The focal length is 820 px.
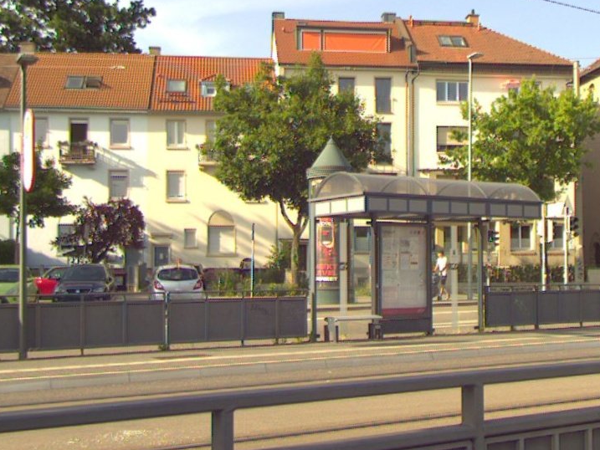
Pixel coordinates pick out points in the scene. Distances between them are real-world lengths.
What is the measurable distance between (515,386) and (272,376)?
139 inches

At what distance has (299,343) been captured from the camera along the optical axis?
13.4m

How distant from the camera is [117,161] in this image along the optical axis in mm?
48136

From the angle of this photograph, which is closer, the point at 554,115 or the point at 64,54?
the point at 554,115

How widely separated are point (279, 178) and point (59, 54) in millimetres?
20883

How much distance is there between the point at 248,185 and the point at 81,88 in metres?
15.2

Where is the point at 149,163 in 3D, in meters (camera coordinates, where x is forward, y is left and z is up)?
(48.28, 8.76, 3.45)

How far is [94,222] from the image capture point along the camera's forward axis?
42.8 meters

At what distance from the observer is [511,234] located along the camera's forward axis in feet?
159

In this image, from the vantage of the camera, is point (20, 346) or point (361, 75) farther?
point (361, 75)

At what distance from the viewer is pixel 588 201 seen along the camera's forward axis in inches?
2280

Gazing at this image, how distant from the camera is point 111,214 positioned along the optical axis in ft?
136

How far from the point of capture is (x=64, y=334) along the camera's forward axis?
43.4 ft

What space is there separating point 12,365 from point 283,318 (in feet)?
18.6

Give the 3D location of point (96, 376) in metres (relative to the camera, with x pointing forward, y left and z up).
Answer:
(10.54, 2.60, -1.87)

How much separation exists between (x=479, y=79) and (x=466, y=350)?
128 feet

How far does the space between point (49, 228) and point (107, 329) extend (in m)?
35.8

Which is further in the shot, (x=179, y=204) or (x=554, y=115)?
(x=179, y=204)

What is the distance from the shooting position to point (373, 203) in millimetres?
14196

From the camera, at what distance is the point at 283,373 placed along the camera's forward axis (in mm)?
11351

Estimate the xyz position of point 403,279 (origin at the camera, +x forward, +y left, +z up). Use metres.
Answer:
(16.67, -2.10, -1.08)

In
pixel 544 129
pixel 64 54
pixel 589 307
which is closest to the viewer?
pixel 589 307

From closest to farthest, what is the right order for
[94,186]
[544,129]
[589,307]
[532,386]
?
[532,386]
[589,307]
[544,129]
[94,186]
